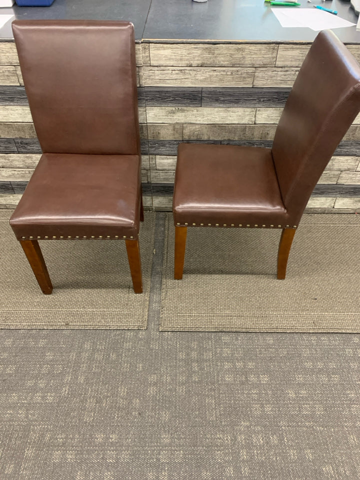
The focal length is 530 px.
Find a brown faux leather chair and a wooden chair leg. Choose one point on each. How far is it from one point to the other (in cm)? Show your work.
Brown faux leather chair: pixel (80, 138), depth ≈ 205.6 cm
Wooden chair leg: pixel (37, 264), depth ≈ 206.3 cm
Offset in the image plane ≈ 51.5 cm
Depth offset = 206.3 − 205.6 = 0.7 cm
Straight-line distance = √(offset in the image plane² + depth offset²) = √(51.5² + 0.7²) = 51.5 cm
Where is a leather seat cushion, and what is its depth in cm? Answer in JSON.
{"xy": [81, 197], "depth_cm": 193.2}
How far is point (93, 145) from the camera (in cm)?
207.7
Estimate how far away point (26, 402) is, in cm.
187.3
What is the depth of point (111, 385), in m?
1.91
